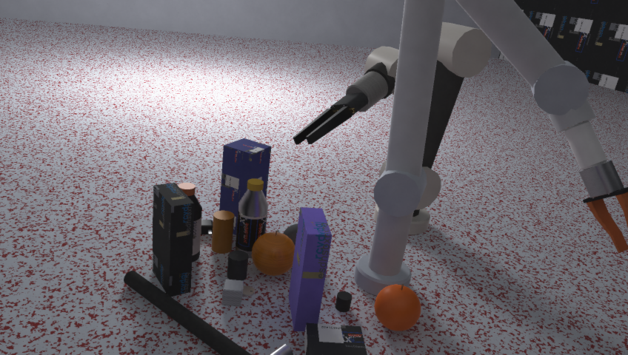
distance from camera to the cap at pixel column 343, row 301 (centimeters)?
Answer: 84 centimeters
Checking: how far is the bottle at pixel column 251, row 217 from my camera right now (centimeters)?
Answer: 94 centimeters
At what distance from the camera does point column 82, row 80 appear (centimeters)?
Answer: 208 centimeters
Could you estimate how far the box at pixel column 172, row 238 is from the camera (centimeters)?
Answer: 79 centimeters
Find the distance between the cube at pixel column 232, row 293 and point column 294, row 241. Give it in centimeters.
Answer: 18 centimeters
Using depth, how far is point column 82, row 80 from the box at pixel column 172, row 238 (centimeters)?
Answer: 157 centimeters
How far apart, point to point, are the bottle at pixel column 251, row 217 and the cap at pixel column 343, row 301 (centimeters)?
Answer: 23 centimeters
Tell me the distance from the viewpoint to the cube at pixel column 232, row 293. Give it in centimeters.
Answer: 82 centimeters
